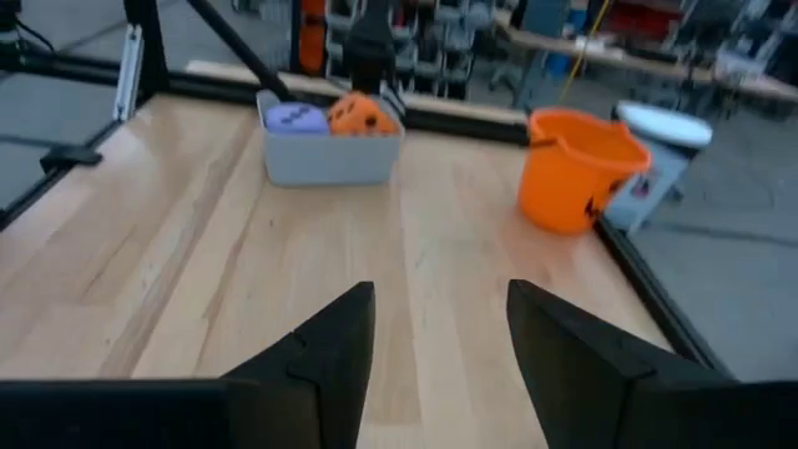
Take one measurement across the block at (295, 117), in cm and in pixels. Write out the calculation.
Actual size ~ 7.8 cm
Edge pixels: (266, 117), (326, 117)
Size in the image = 326 - 266 = 60 px
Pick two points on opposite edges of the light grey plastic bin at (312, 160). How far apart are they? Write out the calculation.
Actual size ~ 18.0 cm
Edge pixels: (264, 157), (397, 157)
Size in the image = 397 - 264 = 133 px
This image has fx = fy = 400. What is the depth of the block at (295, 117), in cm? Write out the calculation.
Distance = focal length * actual size / size in the image = 400 * 7.8 / 60 = 52.0 cm
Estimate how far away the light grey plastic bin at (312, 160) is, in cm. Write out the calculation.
Distance = focal length * actual size / size in the image = 400 * 18.0 / 133 = 54.1 cm
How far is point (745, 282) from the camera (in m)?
2.080
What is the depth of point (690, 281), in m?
2.009
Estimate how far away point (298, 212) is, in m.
0.518
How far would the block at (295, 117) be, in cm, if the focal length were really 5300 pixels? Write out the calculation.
Distance = focal length * actual size / size in the image = 5300 * 7.8 / 60 = 689.0 cm
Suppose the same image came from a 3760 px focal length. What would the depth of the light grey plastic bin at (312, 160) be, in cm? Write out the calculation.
Distance = focal length * actual size / size in the image = 3760 * 18.0 / 133 = 508.9 cm
